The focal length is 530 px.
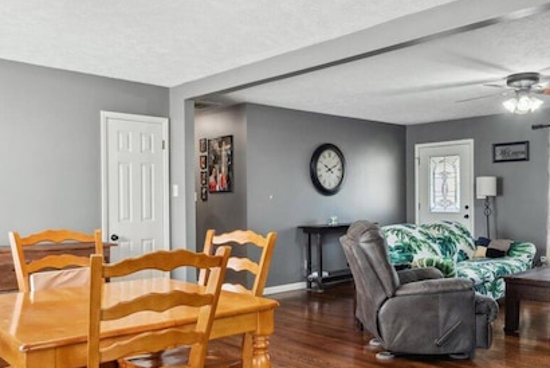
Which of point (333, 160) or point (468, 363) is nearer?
point (468, 363)

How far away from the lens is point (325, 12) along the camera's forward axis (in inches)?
138

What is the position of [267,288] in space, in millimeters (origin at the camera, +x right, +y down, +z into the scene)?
(-92, 1329, 6682)

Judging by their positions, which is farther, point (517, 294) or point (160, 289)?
point (517, 294)

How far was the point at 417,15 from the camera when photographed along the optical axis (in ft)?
11.5

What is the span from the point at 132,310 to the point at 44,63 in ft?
12.6

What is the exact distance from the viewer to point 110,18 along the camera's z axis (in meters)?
3.65

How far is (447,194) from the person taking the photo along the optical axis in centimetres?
834

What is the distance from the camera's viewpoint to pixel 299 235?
7.14 meters

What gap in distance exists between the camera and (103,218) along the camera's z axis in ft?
16.9

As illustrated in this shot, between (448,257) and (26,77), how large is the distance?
180 inches

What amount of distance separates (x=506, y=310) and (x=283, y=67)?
292cm

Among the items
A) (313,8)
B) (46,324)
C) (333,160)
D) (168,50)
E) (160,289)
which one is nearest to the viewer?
(46,324)

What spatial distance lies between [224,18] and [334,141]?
4305mm

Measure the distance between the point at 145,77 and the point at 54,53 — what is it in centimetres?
100

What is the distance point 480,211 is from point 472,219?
0.17 meters

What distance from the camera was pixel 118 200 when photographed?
17.2 ft

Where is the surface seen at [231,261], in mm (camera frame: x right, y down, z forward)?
(-220, 392, 2667)

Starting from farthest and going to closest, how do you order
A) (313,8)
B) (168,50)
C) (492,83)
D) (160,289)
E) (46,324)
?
(492,83), (168,50), (313,8), (160,289), (46,324)

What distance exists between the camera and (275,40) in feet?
13.6

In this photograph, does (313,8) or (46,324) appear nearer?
(46,324)

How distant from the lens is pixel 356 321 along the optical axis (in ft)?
16.3

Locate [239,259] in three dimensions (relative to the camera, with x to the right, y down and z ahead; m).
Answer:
(-0.18, 0.39, 2.69)
